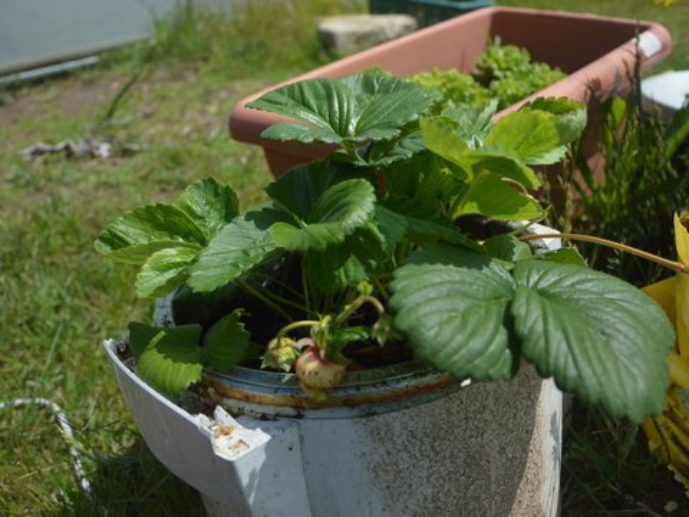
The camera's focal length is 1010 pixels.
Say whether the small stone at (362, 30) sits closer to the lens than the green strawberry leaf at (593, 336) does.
no

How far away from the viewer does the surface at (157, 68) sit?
1.919 meters

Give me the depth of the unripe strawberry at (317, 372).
0.533 meters

